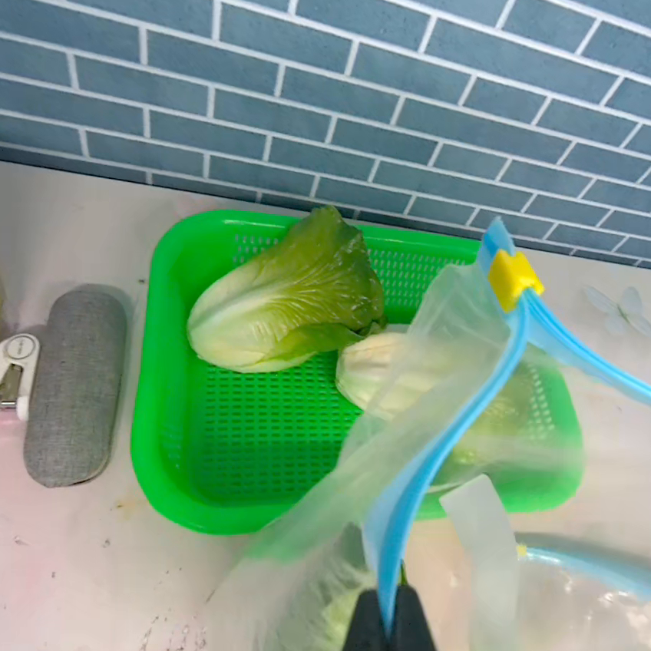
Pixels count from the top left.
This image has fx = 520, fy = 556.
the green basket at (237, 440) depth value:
46.3 cm
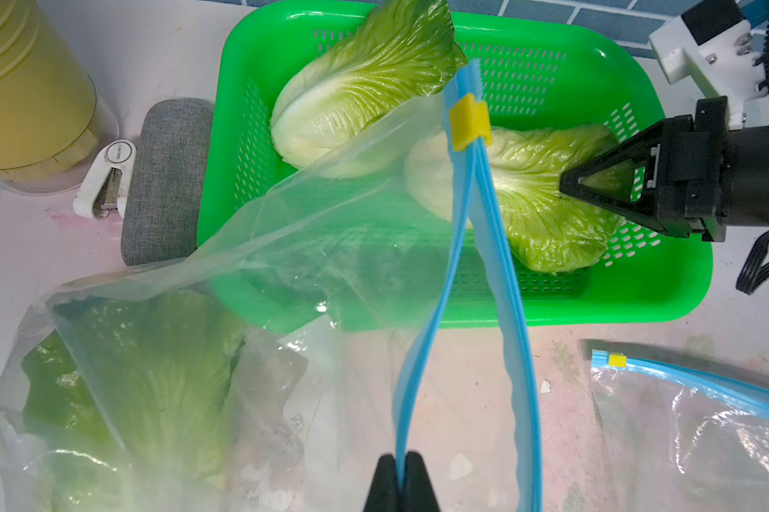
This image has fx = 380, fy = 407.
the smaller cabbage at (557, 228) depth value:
29.3 cm
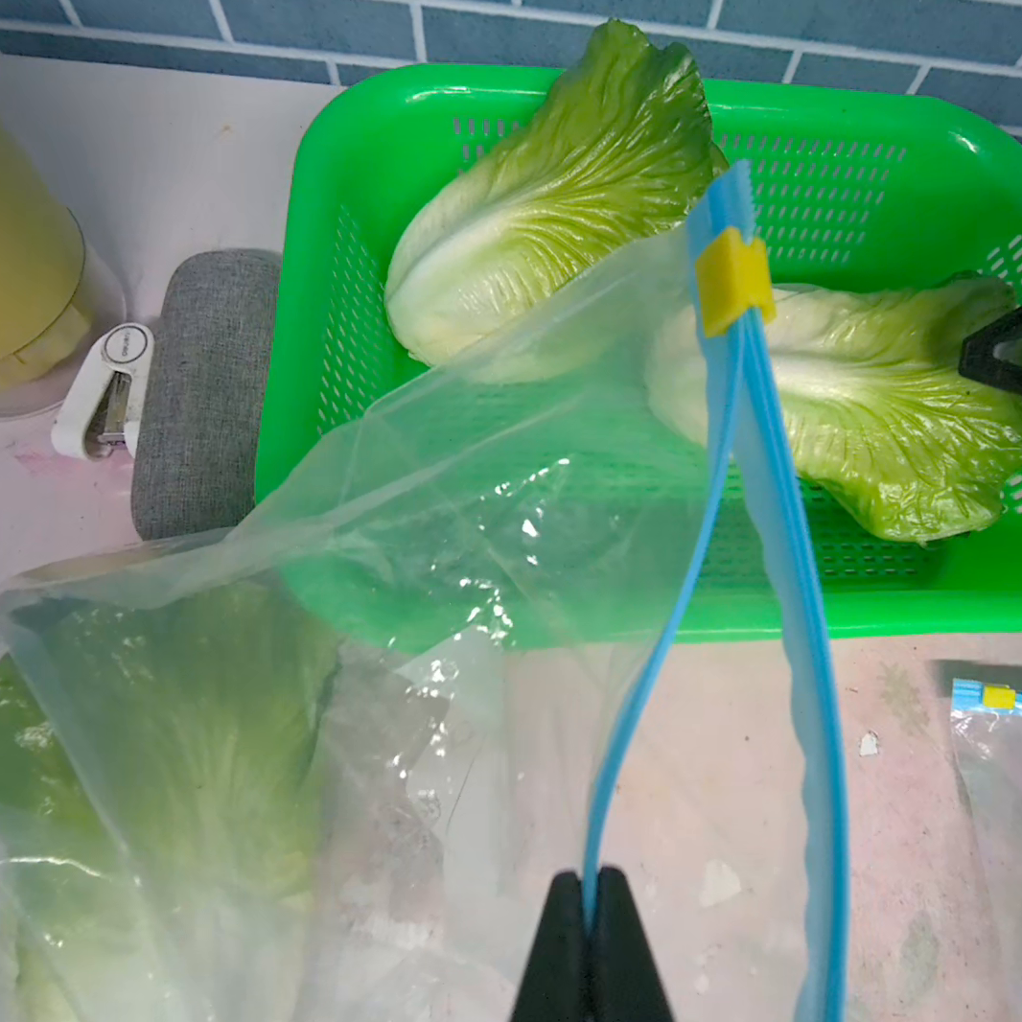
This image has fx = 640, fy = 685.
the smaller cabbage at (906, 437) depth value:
27.3 cm
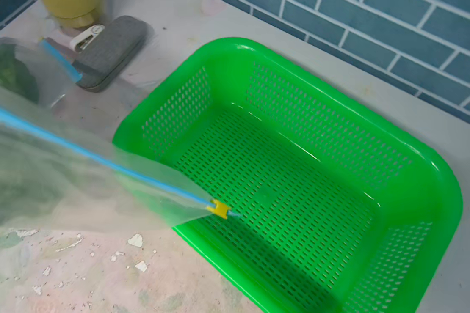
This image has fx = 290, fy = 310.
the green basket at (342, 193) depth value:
43.0 cm
